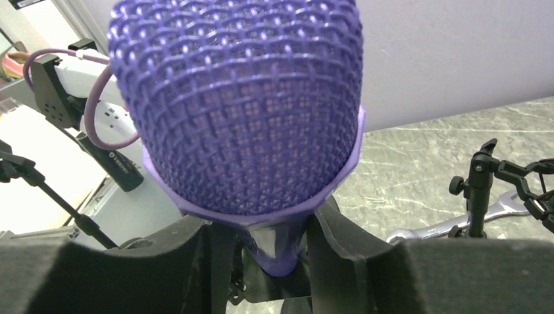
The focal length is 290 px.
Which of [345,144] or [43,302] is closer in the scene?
[43,302]

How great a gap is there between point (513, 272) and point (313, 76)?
46 millimetres

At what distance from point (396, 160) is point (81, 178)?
2805 millimetres

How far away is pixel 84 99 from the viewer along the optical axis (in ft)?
1.459

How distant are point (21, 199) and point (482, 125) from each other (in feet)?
8.933

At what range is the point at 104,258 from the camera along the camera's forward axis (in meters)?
0.041

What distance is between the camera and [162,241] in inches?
2.98

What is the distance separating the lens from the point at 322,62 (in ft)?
0.198

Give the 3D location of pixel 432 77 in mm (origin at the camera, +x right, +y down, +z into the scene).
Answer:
(354, -181, 637)

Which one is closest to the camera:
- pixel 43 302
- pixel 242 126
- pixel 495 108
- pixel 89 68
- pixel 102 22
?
pixel 43 302

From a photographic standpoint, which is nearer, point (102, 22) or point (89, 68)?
point (89, 68)

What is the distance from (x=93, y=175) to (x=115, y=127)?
2619 millimetres

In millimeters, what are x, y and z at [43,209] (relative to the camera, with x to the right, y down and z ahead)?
(-1771, 393, 2177)

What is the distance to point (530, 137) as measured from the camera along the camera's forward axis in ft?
1.688

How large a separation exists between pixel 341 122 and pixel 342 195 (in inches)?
20.24

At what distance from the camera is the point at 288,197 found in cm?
7.6

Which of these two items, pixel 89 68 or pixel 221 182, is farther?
pixel 89 68

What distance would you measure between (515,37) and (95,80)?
0.770 metres

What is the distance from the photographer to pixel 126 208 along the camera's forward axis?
80.0 cm

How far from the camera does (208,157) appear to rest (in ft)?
0.215

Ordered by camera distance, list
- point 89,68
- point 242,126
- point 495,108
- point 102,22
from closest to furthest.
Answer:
point 242,126
point 89,68
point 495,108
point 102,22

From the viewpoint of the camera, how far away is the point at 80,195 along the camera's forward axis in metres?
2.524

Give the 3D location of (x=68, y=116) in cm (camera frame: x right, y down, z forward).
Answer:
(-32.7, -6.3, 44.9)
